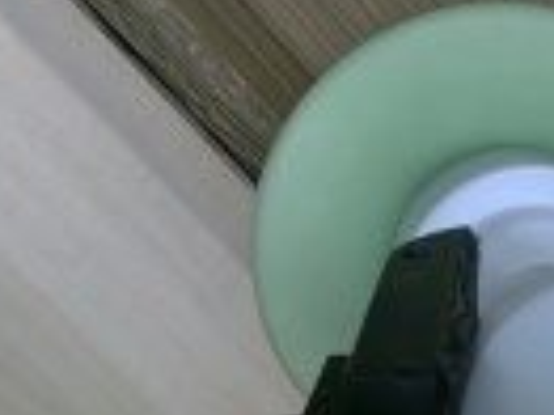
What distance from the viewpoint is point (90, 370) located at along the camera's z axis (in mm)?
357

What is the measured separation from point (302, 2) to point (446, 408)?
0.875ft

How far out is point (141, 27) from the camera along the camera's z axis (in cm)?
29.8

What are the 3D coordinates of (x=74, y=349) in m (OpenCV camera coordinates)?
(-0.070, 0.051, 0.357)

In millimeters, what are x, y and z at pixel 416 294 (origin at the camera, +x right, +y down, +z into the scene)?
(14, 9, 94)

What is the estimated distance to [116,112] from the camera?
34.3 cm

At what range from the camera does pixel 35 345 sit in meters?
0.36

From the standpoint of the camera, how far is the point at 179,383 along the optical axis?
0.35 m

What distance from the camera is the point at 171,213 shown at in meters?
0.35

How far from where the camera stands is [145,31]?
29.7 cm

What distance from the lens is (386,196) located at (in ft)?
0.57

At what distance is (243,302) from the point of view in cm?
34.8

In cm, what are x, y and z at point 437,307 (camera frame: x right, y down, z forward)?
(1.6, 1.0, 9.0)

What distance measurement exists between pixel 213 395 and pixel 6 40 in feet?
0.46

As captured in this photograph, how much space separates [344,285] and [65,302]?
19.7 centimetres
